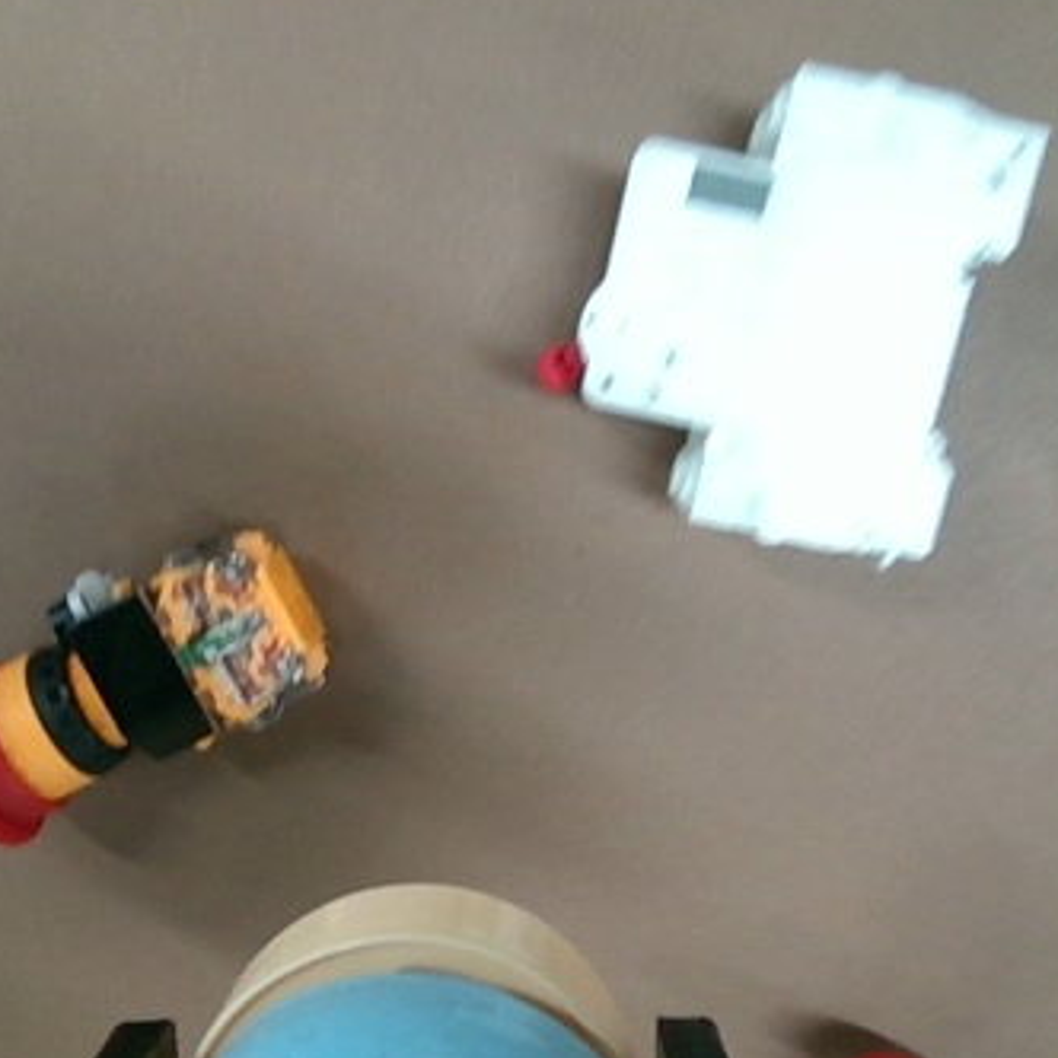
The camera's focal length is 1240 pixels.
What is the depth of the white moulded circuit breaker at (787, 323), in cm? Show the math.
Real span ≈ 7.7 cm
Edge pixels: (730, 527), (858, 73)
Span in the image = √((858 - 730)² + (527 - 73)²) = 472 px
Depth = focal length × real span / span in the image = 1240 × 7.7 / 472 = 20.2 cm
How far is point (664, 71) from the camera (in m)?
0.235
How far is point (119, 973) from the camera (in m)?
0.277
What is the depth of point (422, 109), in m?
0.238
